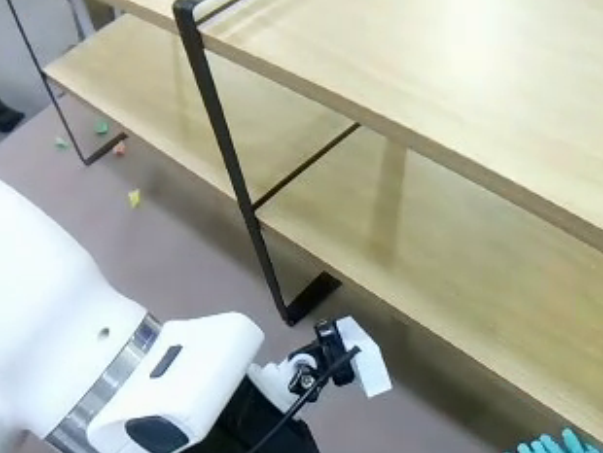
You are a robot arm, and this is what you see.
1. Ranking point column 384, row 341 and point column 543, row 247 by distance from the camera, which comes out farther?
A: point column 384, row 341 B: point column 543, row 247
A
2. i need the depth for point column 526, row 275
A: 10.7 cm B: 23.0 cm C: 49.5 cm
C
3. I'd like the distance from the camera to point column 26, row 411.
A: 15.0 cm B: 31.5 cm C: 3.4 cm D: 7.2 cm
B
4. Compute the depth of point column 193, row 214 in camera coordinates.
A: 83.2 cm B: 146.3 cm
A
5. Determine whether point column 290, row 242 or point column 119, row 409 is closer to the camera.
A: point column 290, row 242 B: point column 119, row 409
B
